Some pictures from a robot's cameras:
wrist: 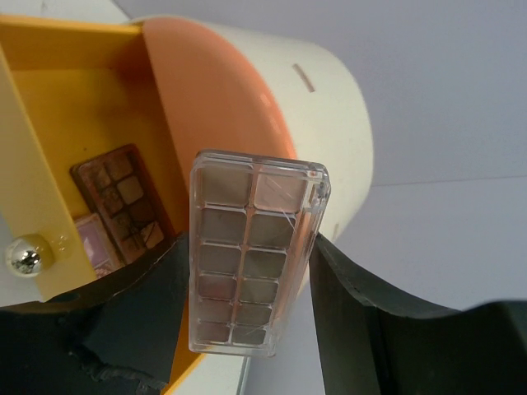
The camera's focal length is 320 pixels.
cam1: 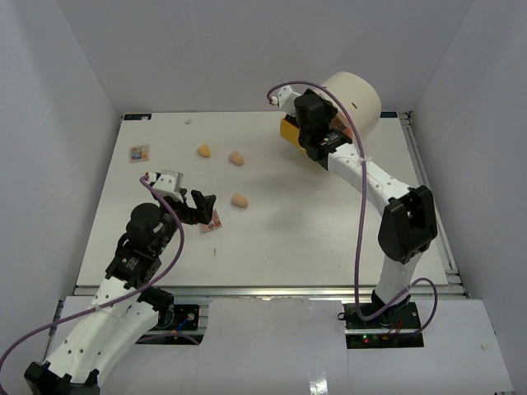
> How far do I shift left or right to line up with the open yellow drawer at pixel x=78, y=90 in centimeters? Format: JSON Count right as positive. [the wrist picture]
{"right_cm": -12.6}
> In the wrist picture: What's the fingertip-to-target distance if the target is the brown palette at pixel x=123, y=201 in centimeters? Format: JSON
{"value_cm": 14.3}
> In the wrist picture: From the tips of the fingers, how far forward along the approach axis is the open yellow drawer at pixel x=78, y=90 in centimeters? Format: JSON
{"value_cm": 12.1}
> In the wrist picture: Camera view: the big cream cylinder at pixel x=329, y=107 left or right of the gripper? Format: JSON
{"value": "right"}
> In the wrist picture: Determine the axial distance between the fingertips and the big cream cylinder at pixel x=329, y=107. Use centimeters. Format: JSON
{"value_cm": 11.4}
